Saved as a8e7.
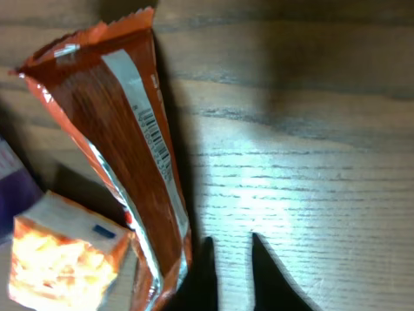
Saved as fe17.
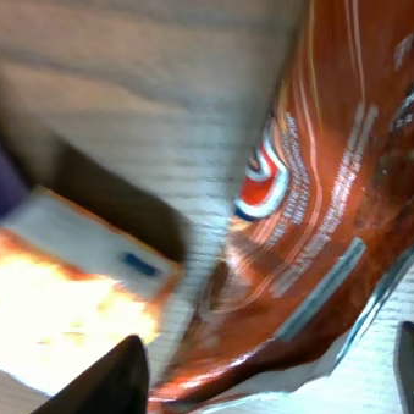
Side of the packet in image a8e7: left.
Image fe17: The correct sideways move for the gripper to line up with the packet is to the right.
